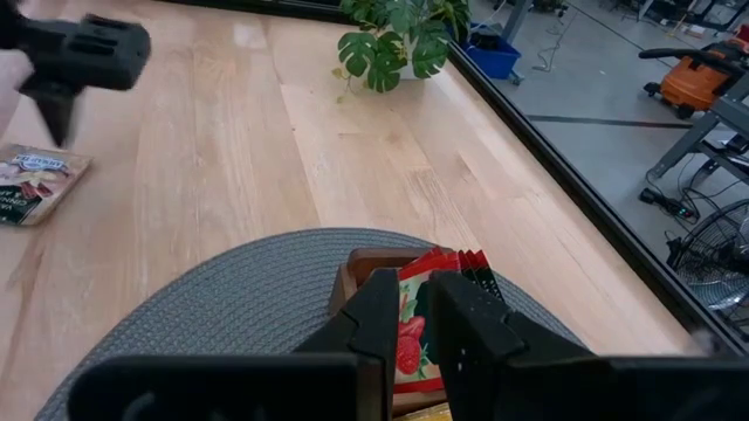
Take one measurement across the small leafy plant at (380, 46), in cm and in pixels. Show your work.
Real size ≈ 13.5 cm
Edge pixels: (338, 46), (447, 46)
Size in the image = 447 - 338 = 109 px
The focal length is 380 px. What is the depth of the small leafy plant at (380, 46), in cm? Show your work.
Depth = focal length · real size / size in the image = 380 · 13.5 / 109 = 47.1 cm
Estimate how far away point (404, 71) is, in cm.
51.1
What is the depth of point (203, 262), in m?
0.264
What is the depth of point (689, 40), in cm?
388.1
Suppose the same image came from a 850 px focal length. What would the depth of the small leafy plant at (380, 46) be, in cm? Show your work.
Depth = focal length · real size / size in the image = 850 · 13.5 / 109 = 105.3 cm
